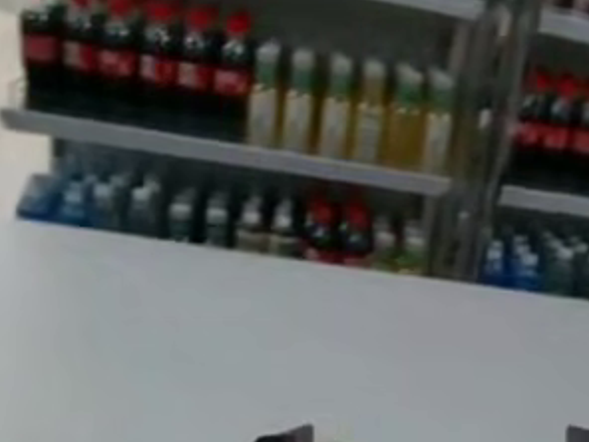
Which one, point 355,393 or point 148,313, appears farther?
point 148,313

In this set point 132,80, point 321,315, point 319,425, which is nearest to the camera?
point 319,425

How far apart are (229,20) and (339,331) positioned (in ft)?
3.454

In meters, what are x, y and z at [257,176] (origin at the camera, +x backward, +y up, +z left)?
(-1.652, 0.106, 0.082)

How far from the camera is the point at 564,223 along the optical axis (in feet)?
5.445

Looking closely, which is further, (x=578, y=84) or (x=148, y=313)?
(x=578, y=84)

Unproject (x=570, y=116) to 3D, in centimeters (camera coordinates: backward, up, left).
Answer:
(-138.4, 23.0, -60.1)

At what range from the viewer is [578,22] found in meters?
1.341

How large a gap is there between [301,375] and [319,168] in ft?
3.271

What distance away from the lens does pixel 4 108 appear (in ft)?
4.534

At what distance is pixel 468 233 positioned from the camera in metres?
1.326

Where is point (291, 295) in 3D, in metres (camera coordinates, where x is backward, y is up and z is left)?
(-0.514, -0.058, 0.001)

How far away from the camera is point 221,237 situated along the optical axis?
1443 mm

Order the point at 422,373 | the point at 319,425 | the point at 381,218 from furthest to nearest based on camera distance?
the point at 381,218, the point at 422,373, the point at 319,425

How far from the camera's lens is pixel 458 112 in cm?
137.4

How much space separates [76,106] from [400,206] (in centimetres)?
74.8

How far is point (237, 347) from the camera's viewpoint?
1.401 feet

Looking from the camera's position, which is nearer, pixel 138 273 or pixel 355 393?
pixel 355 393

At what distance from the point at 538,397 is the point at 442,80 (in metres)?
1.065

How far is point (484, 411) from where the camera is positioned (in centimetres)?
38.5

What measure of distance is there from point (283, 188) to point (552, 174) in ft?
2.103

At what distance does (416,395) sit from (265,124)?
1.045 metres

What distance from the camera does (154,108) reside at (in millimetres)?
1414
